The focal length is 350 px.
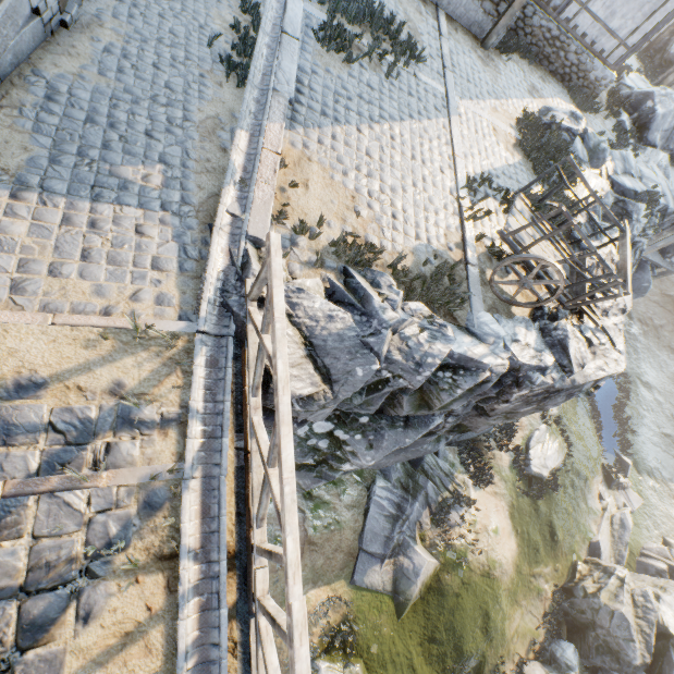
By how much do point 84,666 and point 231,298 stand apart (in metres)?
3.43

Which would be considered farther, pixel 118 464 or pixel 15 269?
pixel 15 269

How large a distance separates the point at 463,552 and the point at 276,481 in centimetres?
1243

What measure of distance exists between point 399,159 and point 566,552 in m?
19.4

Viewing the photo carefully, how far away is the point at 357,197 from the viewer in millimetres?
6000

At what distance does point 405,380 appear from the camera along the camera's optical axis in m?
5.43

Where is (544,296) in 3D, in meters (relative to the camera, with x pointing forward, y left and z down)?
(7.28, -4.33, -0.83)

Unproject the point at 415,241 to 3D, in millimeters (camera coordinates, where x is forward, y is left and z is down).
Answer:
(6271, -1405, -1714)

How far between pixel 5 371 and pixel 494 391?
22.1ft

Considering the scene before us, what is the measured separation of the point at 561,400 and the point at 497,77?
953 cm

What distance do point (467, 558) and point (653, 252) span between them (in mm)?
19270

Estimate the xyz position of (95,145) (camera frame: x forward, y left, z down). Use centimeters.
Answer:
(475, 330, -261)

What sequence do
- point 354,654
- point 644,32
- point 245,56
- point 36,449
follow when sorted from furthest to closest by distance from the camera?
point 644,32
point 354,654
point 245,56
point 36,449

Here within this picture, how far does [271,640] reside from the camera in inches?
115

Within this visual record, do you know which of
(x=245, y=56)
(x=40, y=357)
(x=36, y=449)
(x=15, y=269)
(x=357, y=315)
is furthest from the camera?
(x=245, y=56)

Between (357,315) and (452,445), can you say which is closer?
(357,315)

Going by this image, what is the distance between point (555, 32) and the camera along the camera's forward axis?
1156 centimetres

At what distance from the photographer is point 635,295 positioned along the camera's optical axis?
2029 cm

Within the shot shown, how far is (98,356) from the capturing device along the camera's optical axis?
11.3 feet

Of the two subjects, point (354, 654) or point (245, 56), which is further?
point (354, 654)

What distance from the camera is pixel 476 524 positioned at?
1321cm

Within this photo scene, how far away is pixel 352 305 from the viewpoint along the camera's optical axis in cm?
499

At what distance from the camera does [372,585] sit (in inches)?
418
